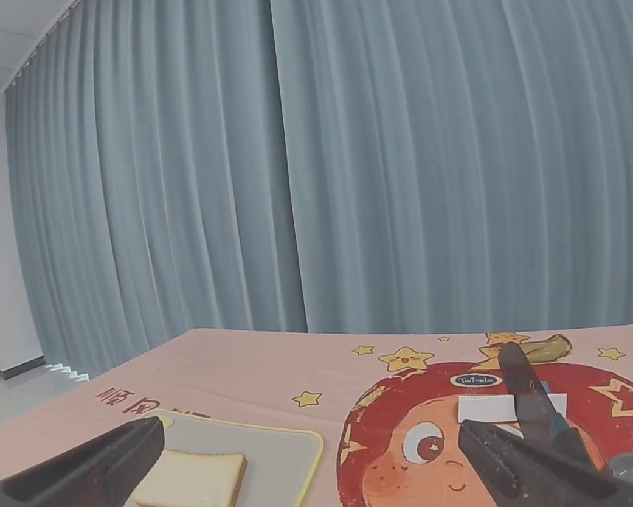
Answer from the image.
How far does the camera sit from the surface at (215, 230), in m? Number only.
1.290
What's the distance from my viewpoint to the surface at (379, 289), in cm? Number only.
105.5
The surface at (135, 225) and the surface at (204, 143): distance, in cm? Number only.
61.3
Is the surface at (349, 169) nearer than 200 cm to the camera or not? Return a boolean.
True
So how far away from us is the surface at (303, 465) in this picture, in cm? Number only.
25.7
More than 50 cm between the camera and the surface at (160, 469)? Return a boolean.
False
